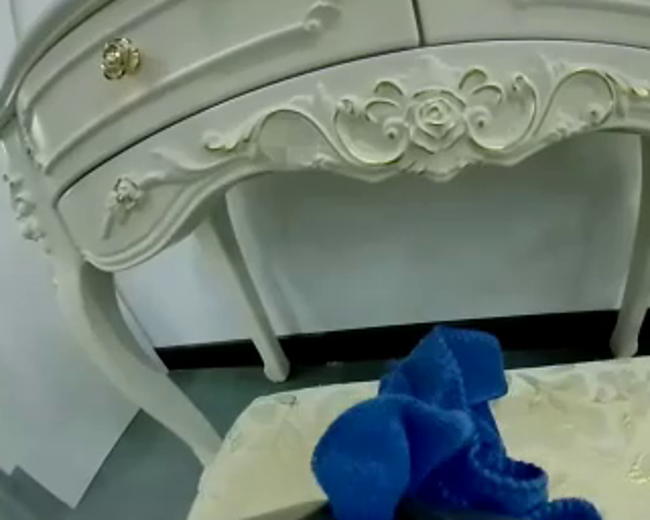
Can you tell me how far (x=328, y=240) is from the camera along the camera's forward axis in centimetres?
72.5

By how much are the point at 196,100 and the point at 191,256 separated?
2.251 ft

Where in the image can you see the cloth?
(427, 427)

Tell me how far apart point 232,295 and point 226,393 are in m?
0.36

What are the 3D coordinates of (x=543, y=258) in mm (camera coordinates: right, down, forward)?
(480, -26, 593)

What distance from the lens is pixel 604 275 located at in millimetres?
554

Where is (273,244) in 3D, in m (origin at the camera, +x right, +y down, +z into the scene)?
(-0.125, -0.038, 0.766)

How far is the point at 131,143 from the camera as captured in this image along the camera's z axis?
0.802 feet

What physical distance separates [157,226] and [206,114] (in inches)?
4.03

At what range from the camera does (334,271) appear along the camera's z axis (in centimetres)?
75.1

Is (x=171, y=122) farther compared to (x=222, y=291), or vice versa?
(x=222, y=291)

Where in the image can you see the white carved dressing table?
(427, 41)

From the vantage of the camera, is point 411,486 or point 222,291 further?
point 222,291

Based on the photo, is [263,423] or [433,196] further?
[433,196]

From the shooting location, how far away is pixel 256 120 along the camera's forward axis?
0.739 ft

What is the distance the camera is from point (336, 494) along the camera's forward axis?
2.99 inches

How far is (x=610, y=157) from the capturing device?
0.47 meters

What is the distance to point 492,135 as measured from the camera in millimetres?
189

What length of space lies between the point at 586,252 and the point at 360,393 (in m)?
0.69
